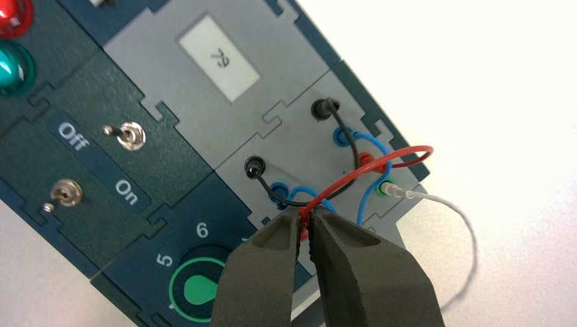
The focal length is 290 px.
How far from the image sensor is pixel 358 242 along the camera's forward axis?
0.093 m

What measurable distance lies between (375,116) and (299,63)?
0.060 metres

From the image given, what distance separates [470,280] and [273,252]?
207mm

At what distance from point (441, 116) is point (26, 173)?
271mm

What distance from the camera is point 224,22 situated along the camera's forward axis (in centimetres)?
17.6

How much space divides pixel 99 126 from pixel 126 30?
60mm

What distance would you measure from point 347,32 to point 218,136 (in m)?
0.106

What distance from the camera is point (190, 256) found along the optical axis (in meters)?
0.179

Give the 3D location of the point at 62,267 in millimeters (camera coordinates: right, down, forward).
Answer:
(-145, 68, 186)

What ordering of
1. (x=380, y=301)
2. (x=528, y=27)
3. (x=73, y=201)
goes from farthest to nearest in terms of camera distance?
(x=528, y=27)
(x=73, y=201)
(x=380, y=301)

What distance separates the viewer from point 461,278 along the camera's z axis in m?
0.219

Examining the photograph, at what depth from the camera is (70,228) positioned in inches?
7.14

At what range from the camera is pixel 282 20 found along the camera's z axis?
0.584 feet

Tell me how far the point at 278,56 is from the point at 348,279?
143 mm

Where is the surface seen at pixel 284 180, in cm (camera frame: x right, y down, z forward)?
(-0.2, 1.2, 19.0)

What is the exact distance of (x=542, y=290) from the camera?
227mm

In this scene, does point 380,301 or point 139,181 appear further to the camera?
point 139,181

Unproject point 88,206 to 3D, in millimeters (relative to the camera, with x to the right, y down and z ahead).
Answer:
(-125, 28, 181)

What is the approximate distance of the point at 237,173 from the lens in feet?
0.613

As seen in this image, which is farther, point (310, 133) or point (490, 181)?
point (490, 181)

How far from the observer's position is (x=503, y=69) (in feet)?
0.662

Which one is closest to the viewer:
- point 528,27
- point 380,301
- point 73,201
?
point 380,301
